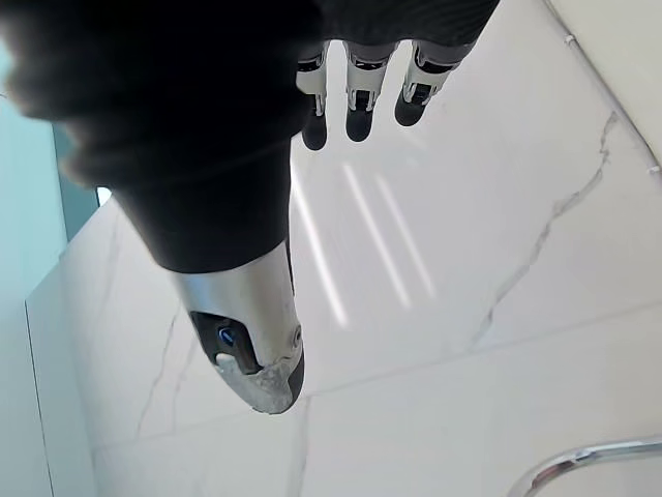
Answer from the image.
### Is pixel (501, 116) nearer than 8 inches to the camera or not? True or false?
false

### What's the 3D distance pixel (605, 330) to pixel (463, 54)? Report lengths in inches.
18.3 inches

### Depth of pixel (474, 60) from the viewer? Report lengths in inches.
20.3 inches

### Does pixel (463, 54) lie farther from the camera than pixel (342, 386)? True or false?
false

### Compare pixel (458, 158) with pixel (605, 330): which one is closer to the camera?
pixel (605, 330)

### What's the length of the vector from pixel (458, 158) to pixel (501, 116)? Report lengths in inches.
3.2 inches

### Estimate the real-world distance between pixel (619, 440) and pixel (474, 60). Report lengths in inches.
23.0 inches

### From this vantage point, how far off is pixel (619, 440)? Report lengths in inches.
15.3 inches

